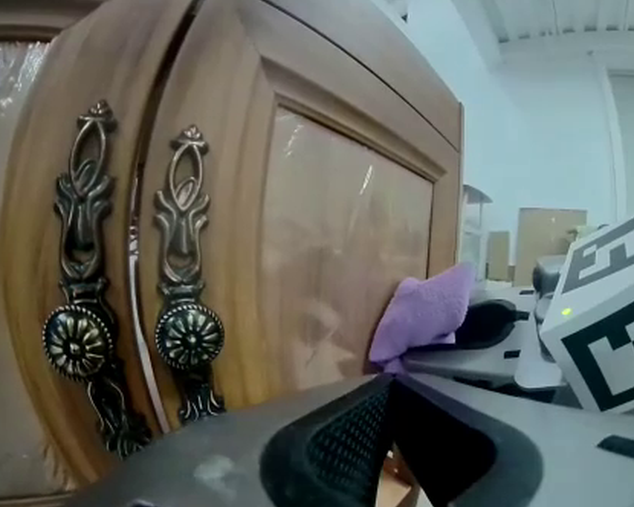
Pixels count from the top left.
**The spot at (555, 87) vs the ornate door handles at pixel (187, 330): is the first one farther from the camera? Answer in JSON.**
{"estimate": true}

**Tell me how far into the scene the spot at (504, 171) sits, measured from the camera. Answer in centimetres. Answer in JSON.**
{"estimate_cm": 159.7}

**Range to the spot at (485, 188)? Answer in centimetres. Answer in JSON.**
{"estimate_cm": 176.3}

